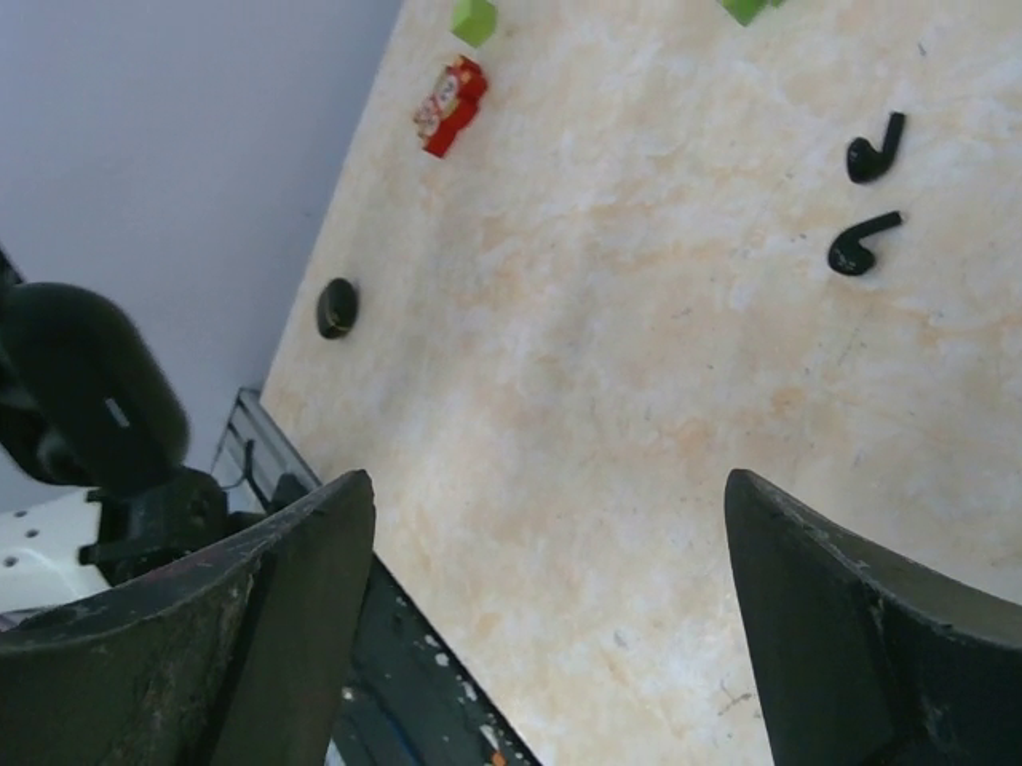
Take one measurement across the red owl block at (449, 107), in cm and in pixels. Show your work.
Actual size ≈ 7.4 cm
Edges: (424, 147), (477, 65)
Apparent size = √((477 − 424)² + (147 − 65)²) = 98 px
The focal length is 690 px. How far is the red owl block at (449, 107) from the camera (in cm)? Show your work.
Depth = focal length × actual size / apparent size = 690 × 7.4 / 98 = 52.1 cm
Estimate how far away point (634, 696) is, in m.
0.306
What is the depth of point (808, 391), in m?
0.278
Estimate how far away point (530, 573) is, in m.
0.373
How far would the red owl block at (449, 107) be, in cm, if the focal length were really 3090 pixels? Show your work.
Depth = focal length × actual size / apparent size = 3090 × 7.4 / 98 = 233.3 cm
